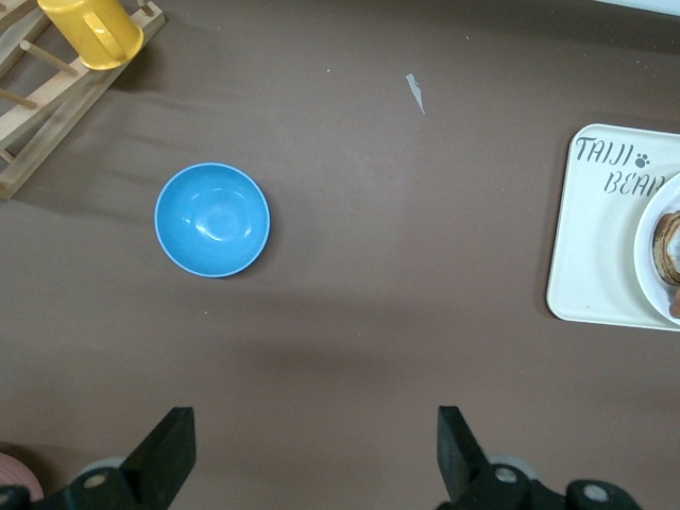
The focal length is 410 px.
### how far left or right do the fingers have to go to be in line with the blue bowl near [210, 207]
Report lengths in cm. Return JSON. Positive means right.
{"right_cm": -15.6}

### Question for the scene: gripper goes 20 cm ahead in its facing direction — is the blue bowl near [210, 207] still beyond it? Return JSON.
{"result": true}

